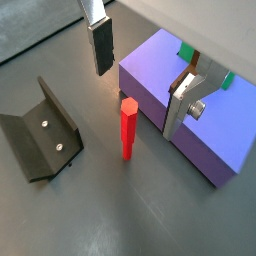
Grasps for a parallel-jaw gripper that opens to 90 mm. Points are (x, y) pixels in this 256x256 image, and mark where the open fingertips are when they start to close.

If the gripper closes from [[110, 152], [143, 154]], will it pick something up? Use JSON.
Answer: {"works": false, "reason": "misses"}

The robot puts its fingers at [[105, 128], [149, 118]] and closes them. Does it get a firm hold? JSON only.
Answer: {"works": true}

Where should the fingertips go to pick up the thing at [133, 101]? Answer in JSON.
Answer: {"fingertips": [[113, 123], [143, 126]]}

